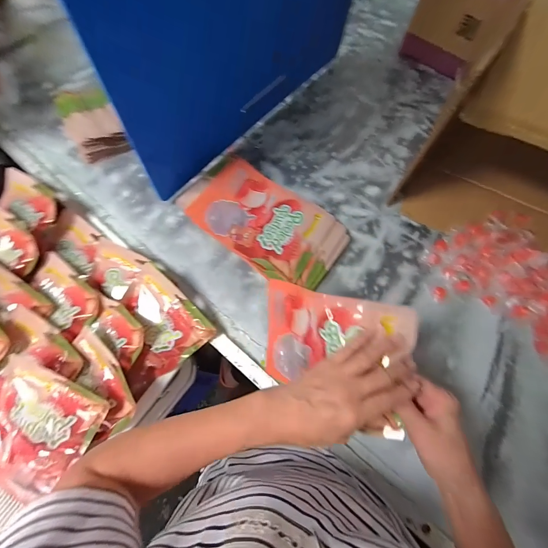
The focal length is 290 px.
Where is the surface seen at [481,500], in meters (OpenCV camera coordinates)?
(0.200, 0.218, 0.281)

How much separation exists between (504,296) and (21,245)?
2.793 ft

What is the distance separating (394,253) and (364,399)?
0.34 m

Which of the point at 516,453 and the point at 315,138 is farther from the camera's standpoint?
the point at 315,138

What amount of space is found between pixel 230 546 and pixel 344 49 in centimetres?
96.9

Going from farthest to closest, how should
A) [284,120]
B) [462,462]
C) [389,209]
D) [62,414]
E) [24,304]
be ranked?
[284,120]
[389,209]
[24,304]
[62,414]
[462,462]

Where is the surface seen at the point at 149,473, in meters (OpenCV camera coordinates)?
(-0.121, 0.193, 0.284)

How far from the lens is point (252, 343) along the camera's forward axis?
48.5 cm

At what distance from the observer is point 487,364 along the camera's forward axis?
0.48 metres

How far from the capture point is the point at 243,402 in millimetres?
306

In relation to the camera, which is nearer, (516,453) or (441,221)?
(516,453)

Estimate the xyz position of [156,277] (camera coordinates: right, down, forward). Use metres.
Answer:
(-0.187, 0.005, 0.464)

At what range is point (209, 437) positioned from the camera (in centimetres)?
29.8

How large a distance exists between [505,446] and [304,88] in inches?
31.75

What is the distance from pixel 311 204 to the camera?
0.55 meters

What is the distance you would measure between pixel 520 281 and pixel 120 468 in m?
0.63

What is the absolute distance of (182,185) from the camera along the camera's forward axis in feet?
1.91

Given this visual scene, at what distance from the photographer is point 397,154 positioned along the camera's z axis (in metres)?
0.62

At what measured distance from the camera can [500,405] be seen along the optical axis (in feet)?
1.50

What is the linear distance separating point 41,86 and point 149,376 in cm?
74.2

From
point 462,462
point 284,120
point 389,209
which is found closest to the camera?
point 462,462

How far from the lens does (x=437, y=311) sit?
511 mm

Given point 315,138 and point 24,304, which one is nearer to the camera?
point 24,304
